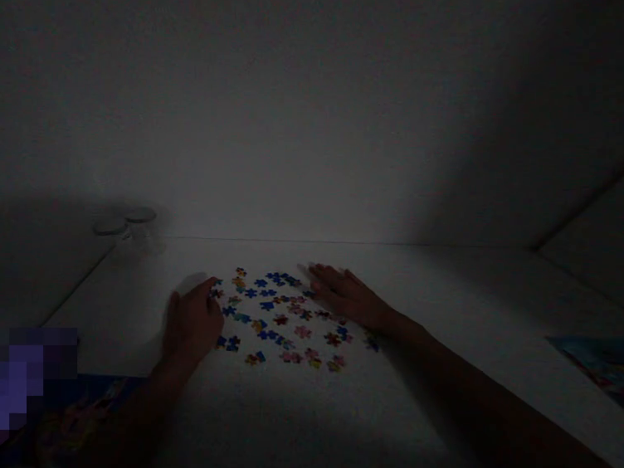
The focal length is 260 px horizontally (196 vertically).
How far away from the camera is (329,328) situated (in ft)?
1.371

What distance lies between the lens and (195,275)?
0.455 m

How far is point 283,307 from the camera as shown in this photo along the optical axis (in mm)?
434

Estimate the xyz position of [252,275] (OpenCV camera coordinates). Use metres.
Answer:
(-0.113, 0.103, 0.485)

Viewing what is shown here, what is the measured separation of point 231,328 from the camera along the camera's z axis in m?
0.380

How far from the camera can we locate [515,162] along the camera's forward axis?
58.6 centimetres

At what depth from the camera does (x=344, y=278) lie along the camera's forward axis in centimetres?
48.4

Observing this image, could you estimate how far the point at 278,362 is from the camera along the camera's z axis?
0.356 meters

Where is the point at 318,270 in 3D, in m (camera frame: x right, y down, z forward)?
(0.007, 0.089, 0.508)

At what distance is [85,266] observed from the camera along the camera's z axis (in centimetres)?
37.8

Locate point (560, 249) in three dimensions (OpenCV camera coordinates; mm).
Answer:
(456, 33, 644)

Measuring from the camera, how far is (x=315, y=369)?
1.183ft
